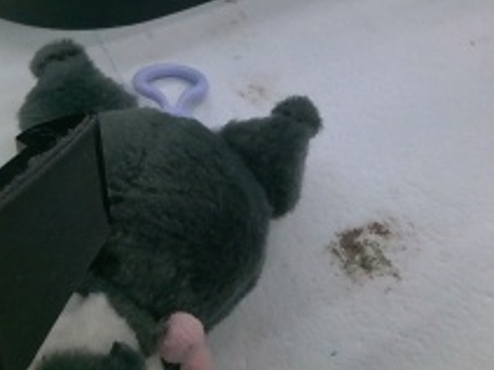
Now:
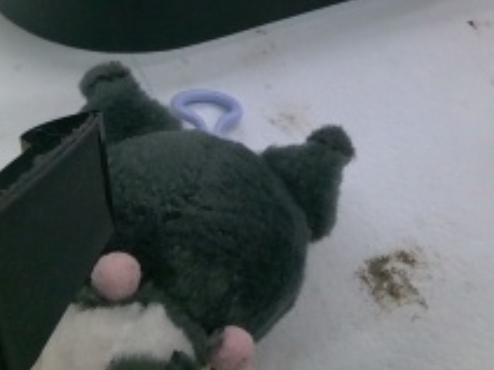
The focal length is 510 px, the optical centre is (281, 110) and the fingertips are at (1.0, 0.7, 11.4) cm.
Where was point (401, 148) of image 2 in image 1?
[375, 116]
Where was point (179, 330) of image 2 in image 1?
[122, 320]
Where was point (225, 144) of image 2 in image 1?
[176, 120]
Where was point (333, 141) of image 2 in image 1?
[298, 113]
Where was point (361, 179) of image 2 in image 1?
[333, 149]
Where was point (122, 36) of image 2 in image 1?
[84, 12]
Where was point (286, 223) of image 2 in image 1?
[240, 202]
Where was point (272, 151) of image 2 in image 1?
[232, 125]
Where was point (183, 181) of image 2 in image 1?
[126, 163]
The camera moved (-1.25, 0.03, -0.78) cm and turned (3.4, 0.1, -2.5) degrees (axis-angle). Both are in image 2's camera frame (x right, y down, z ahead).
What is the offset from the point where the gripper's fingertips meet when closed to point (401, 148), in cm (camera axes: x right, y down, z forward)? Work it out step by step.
In image 1: (375, 116)
Lens distortion: small
With the camera's turn undone = (375, 116) rotated by (-3.4, -0.1, 2.5) degrees = (373, 150)
Shift in x = 373 - 401 = -28 px
Pixels from centre = 373 - 281 = 92 px
Depth = (focal length × move right - pixels from centre × move ahead) / shift = (510 × (-1.25) - 92 × (-0.78)) / (-28) = (-637.5 - (-71.76)) / (-28) = -565.74 / (-28) = 20.2 cm
Right of the camera = (x - centre x) × depth / focal length = (401 - 281) × 20.2 / 510 = 4.8 cm
Down from the camera = (y - centre y) × depth / focal length = (148 - 110) × 20.2 / 510 = 1.5 cm
Offset = (right, down, depth) - fingertips = (4.8, 1.5, 20.2) - (1.0, 0.7, 11.4) = (3.8, 0.8, 8.8) cm
Is that point where the fingertips would close? no
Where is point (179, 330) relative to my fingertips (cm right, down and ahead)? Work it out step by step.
In image 1: (122, 320)
Lens distortion: small
With the camera's turn undone = (122, 320) rotated by (-3.4, -0.1, 2.5) degrees = (107, 349)
Shift in x = 107 - 179 = -72 px
Pixels from centre = 107 - 281 = -174 px
Depth = (focal length × move right - pixels from centre × move ahead) / shift = (510 × (-1.25) - (-174) × (-0.78)) / (-72) = (-637.5 - 135.72) / (-72) = -773.22 / (-72) = 10.7 cm
Right of the camera = (x - centre x) × depth / focal length = (179 - 281) × 10.7 / 510 = -2.1 cm
Down from the camera = (y - centre y) × depth / focal length = (330 - 110) × 10.7 / 510 = 4.6 cm
Offset = (right, down, depth) - fingertips = (-2.1, 4.6, 10.7) - (1.0, 0.7, 11.4) = (-3.1, 3.9, -0.7) cm
Is that point where the fingertips would close? no
